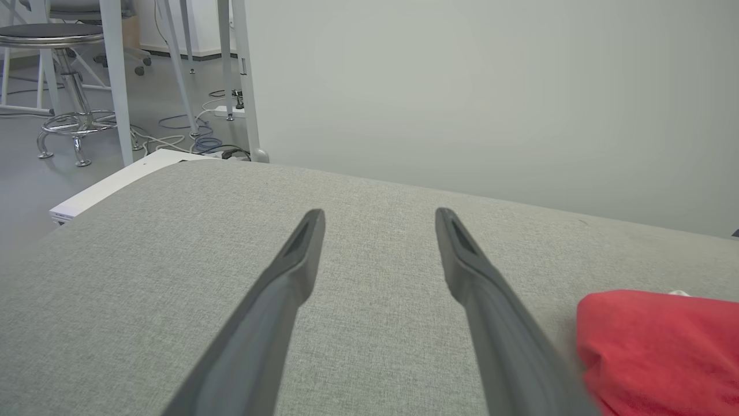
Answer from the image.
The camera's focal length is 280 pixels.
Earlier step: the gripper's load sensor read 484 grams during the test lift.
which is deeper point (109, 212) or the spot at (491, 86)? the spot at (491, 86)
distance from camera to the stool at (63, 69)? 96 centimeters
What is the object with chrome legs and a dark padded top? It is a stool.
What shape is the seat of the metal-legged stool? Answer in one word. Round
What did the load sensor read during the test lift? 484 grams
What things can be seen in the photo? Gripper fingers, red fabric, a stool, cables, a grey surface, a pale panel
